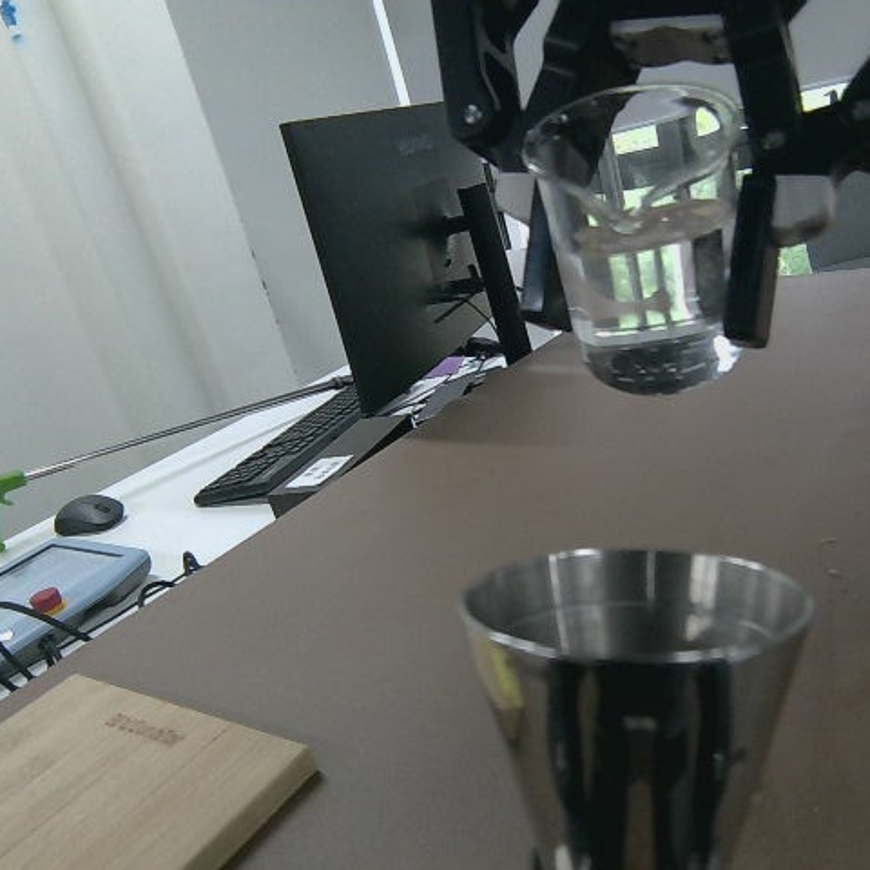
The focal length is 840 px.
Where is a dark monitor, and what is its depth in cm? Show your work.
Position in the image: (381, 176)
Endpoints: (371, 113), (443, 358)
Apparent size = sqrt((443 - 371)**2 + (358 - 113)**2) = 255 px
Real size ~ 31.3 cm
Depth = focal length * real size / apparent size = 840 * 31.3 / 255 = 103.1 cm
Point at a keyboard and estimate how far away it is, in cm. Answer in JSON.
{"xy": [283, 457], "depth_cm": 121.8}
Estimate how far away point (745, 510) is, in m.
0.624
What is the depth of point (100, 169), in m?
2.315
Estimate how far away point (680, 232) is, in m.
0.194
